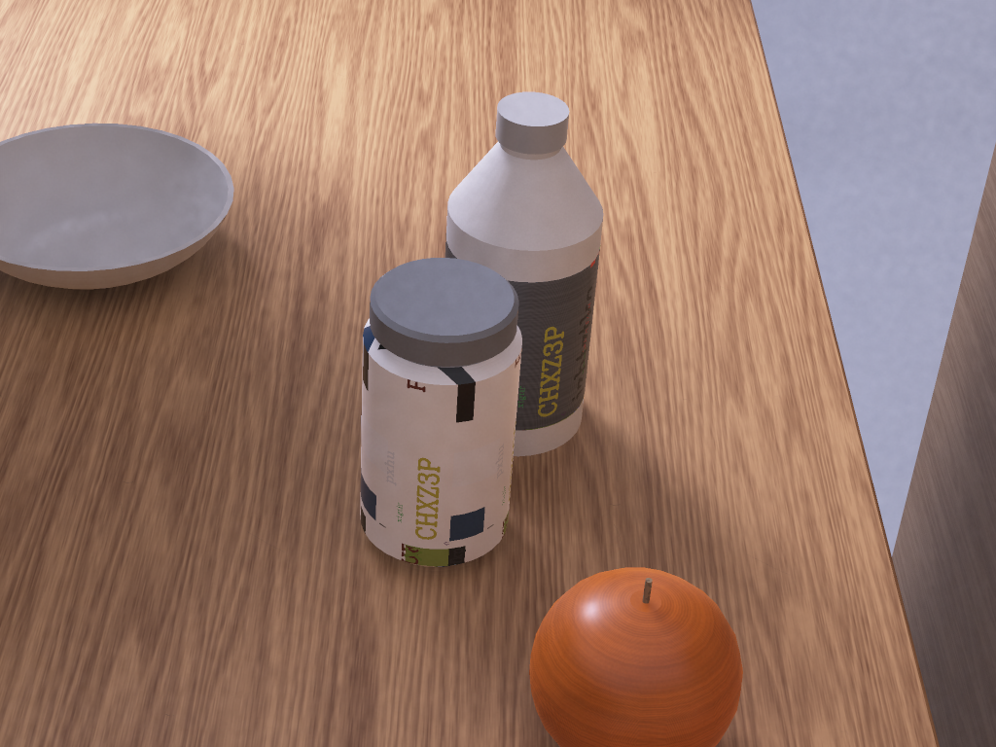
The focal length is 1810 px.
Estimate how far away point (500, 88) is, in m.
1.10
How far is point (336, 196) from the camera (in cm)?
99.1
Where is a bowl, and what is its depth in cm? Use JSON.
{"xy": [105, 203], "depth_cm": 96.4}
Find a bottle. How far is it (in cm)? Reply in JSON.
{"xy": [540, 254], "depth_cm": 75.5}
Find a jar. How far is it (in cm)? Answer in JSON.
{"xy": [439, 410], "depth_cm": 70.1}
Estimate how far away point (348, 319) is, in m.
0.90
